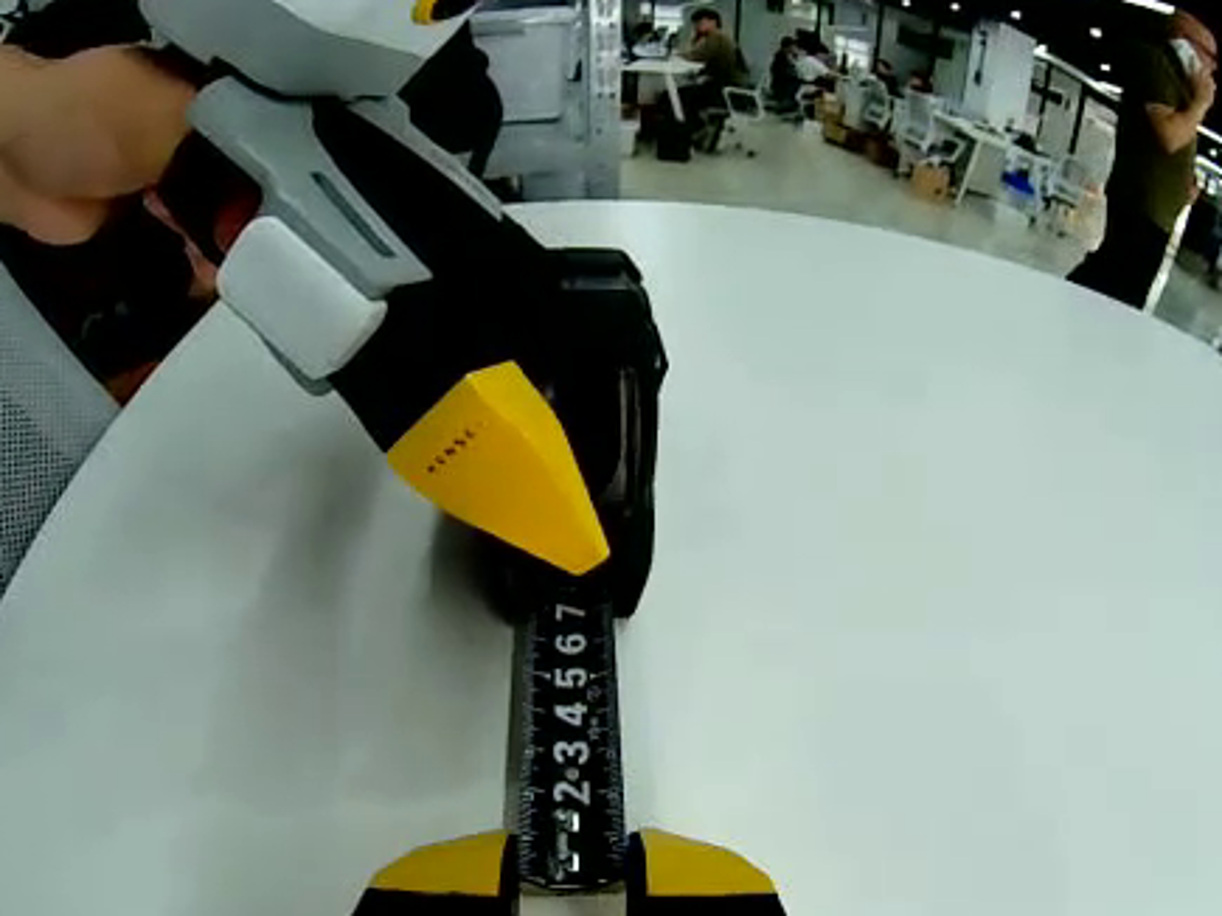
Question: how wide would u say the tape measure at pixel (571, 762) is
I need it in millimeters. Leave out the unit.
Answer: 22

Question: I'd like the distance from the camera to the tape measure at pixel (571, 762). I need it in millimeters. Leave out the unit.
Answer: 120

